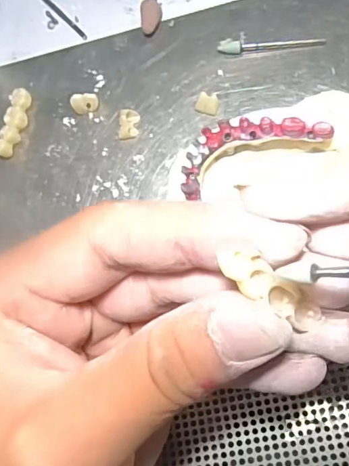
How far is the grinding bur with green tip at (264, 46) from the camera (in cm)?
20.8
